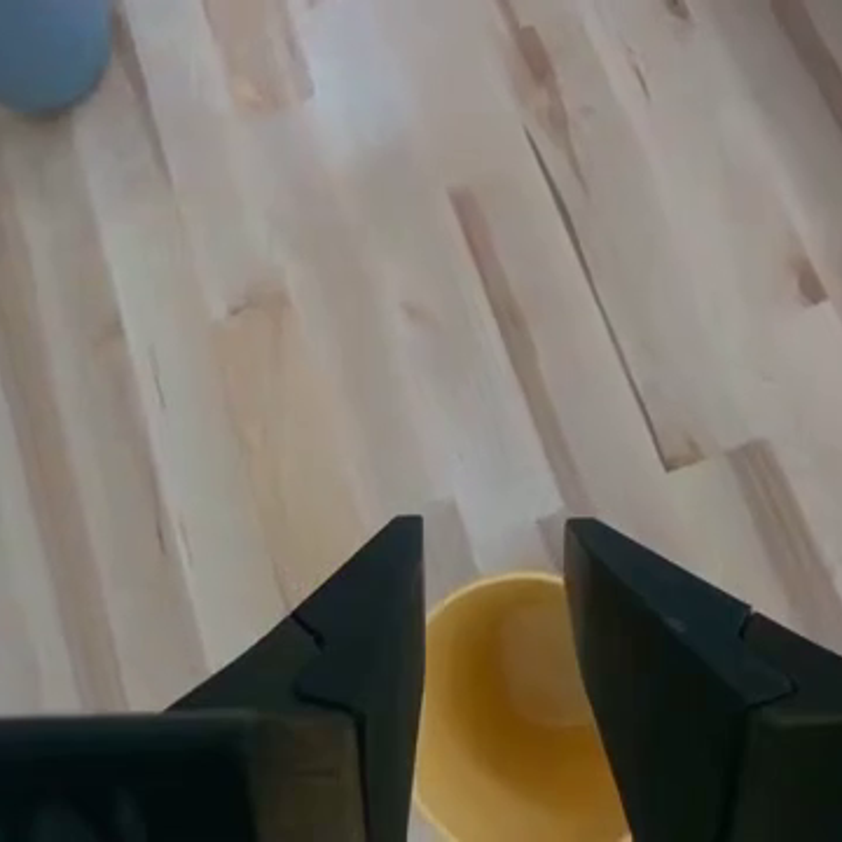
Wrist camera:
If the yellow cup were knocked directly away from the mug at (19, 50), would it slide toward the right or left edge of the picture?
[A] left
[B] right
[B]
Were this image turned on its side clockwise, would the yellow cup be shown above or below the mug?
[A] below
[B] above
[A]
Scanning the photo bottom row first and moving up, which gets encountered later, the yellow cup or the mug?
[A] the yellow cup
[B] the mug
[B]
